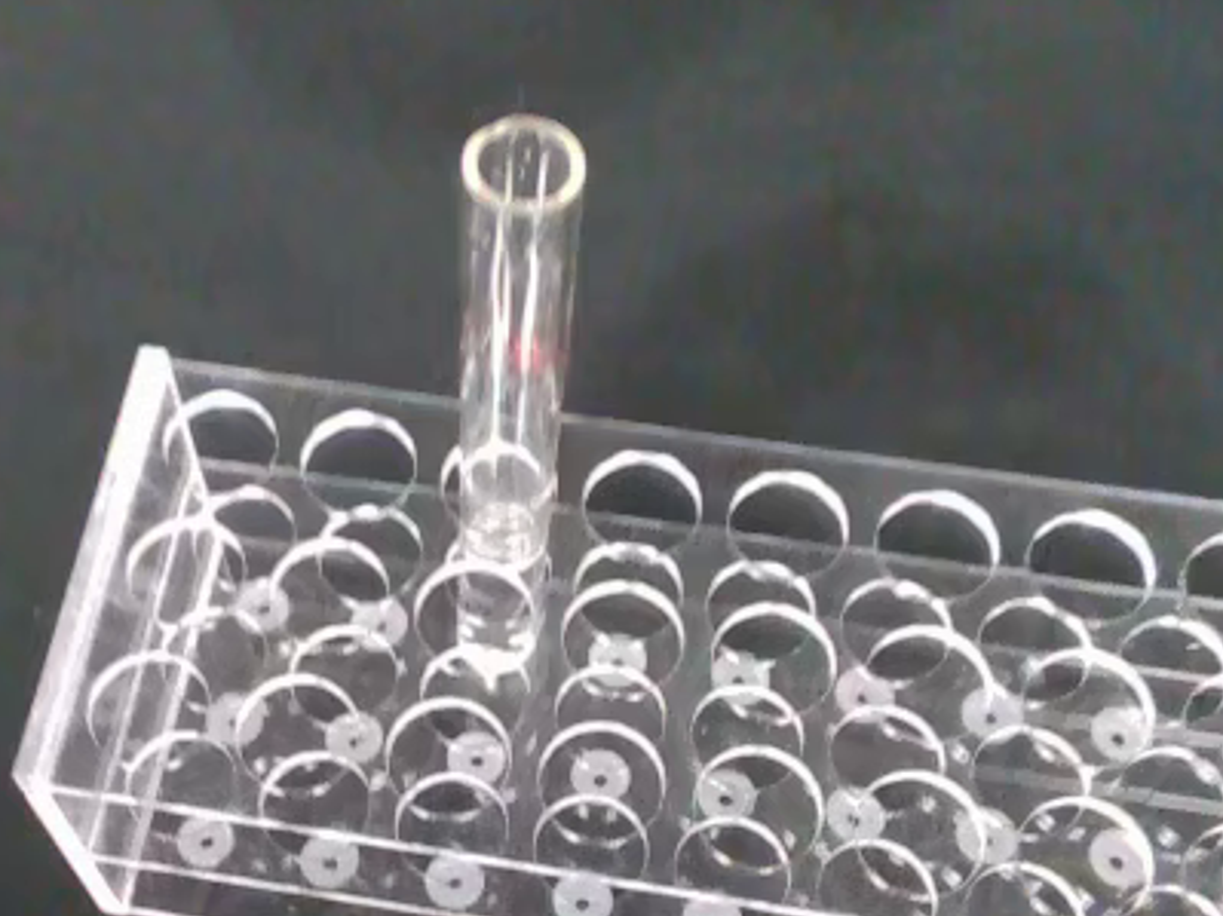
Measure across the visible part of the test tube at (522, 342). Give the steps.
Physical size ~ 1.5 cm
Edges: (463, 340), (567, 344)
Size in pixels = sqrt((567 - 463)**2 + (344 - 340)**2) = 104 px
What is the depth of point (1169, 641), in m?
0.333
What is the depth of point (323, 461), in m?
0.325
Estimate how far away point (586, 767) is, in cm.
32.9
